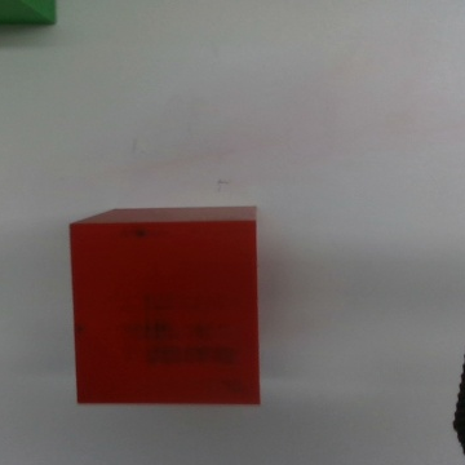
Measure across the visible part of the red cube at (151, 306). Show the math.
Real size ≈ 4.5 cm
Endpoints: (74, 308), (256, 305)
Apparent size = √((256 − 74)² + (308 − 305)²) = 182 px
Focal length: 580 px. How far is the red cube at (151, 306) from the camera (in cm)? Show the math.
Distance = focal length × real size ÷ apparent size = 580 × 4.5 ÷ 182 = 14.3 cm
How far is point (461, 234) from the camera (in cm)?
19.0
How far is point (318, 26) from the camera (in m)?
0.186
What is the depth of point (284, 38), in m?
0.187
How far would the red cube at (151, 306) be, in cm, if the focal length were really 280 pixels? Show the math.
Distance = focal length × real size ÷ apparent size = 280 × 4.5 ÷ 182 = 6.9 cm
